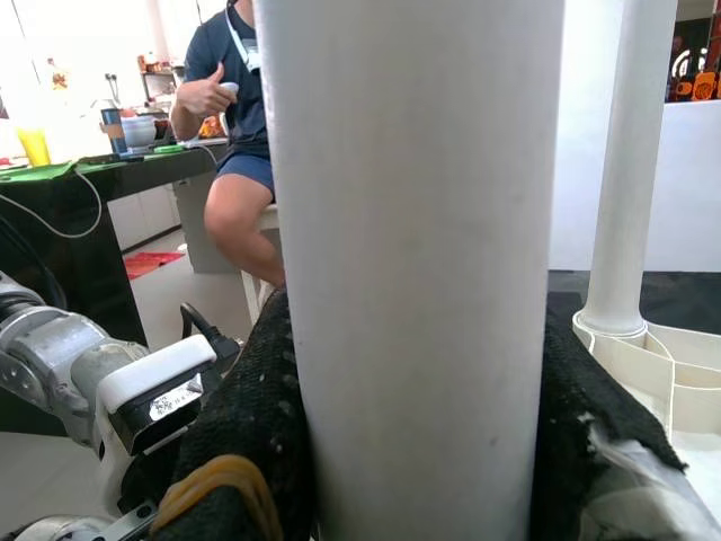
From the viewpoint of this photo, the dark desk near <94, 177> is 39.4 inches away.
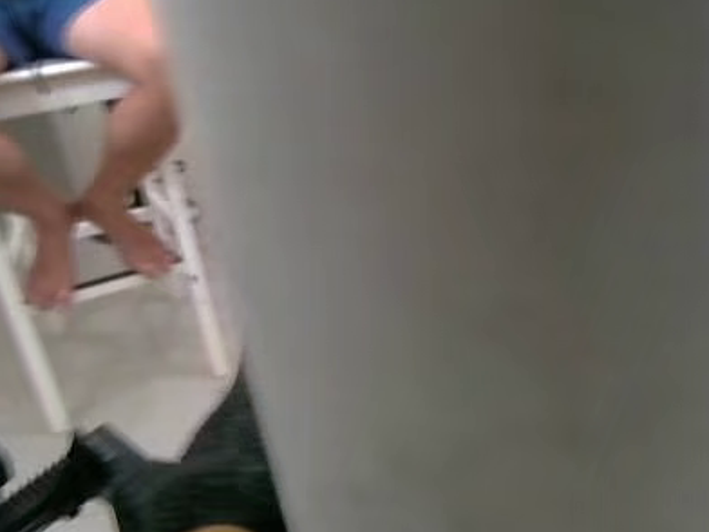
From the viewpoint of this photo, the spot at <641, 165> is 1.9 inches away.
